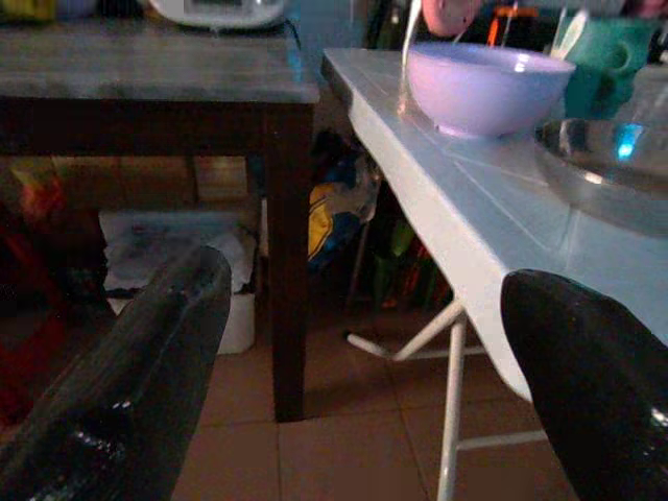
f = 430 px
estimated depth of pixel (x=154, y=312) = 2.7 inches
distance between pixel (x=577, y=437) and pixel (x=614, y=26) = 16.3 inches
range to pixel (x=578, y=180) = 9.5 inches
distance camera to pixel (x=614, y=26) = 14.1 inches
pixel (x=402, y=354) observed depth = 34.6 inches
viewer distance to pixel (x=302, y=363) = 31.7 inches
